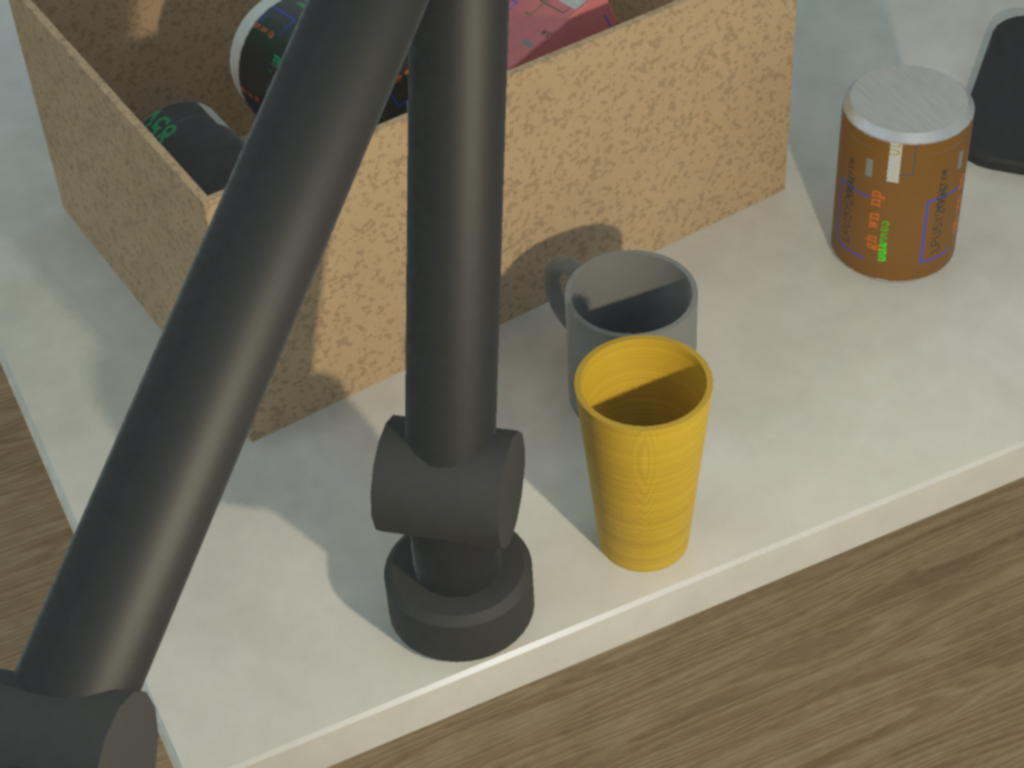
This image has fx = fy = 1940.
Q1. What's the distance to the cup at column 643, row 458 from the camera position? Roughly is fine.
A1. Around 37 in.

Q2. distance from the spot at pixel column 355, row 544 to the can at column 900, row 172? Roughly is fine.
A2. Around 15 in, point to point.

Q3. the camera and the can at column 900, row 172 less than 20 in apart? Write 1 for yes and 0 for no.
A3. 0

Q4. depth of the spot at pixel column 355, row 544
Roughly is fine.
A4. 40 in from the camera.

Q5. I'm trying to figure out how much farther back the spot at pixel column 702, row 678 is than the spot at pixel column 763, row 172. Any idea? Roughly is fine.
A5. by 22 in

